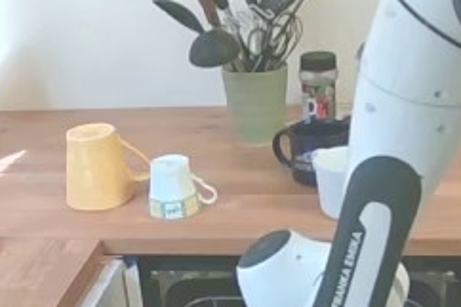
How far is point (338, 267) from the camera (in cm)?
69.1
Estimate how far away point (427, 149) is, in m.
0.653
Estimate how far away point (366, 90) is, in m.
0.675
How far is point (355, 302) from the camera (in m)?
0.695
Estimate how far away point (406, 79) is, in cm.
63.5
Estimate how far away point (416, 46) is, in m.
0.621
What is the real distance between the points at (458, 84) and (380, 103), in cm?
6.7
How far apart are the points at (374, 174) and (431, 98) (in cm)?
7.9
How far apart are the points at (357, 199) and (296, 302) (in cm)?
19.3
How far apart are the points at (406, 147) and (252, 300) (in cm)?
26.4
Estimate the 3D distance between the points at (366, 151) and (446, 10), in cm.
13.5
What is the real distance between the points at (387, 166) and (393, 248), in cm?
7.4
